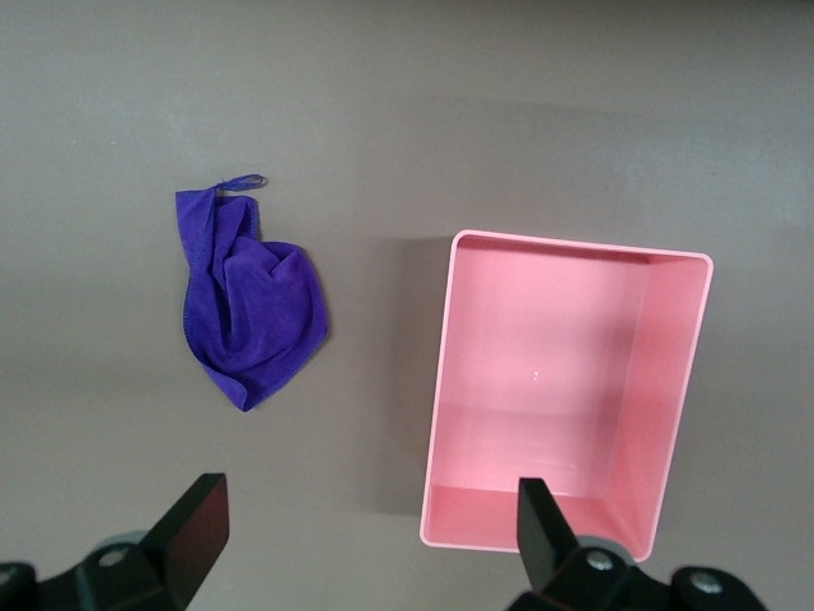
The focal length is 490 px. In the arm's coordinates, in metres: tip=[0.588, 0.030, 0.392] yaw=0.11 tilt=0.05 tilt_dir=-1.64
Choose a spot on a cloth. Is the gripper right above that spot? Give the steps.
Cloth: at (256, 317)
Spot straight below the gripper: (399, 303)
Error right in the image ≈ -0.153 m
Error up in the image ≈ -0.008 m
Image right, in the arm's axes = (cos(yaw), sin(yaw)) = (cos(0.11), sin(0.11)) = (0.994, 0.110)
Image up, in the arm's axes = (-sin(yaw), cos(yaw)) = (-0.110, 0.994)
Move = error right × image right + error up × image up = -0.153 × (0.994, 0.110) + (-0.008) × (-0.110, 0.994) = (-0.151, -0.025) m
Target = tip + move = (0.588, 0.030) + (-0.151, -0.025) = (0.437, 0.005) m
Length of the move = √((-0.151)² + (-0.025)²) = 0.153 m
Lined up (within 0.02 m)? 0.153 ≥ 0.02, so no
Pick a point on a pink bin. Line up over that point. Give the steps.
Pink bin: at (569, 337)
Spot straight below the gripper: (399, 303)
Error right in the image ≈ 0.190 m
Error up in the image ≈ -0.041 m
Image right, in the arm's axes = (cos(yaw), sin(yaw)) = (cos(0.11), sin(0.11)) = (0.994, 0.110)
Image up, in the arm's axes = (-sin(yaw), cos(yaw)) = (-0.110, 0.994)
Move = error right × image right + error up × image up = 0.190 × (0.994, 0.110) + (-0.041) × (-0.110, 0.994) = (0.193, -0.020) m
Target = tip + move = (0.588, 0.030) + (0.193, -0.020) = (0.781, 0.010) m
Length of the move = √(0.193² + (-0.020)²) = 0.194 m
Lined up to begin with (within 0.02 m)? 0.194 ≥ 0.02, so no
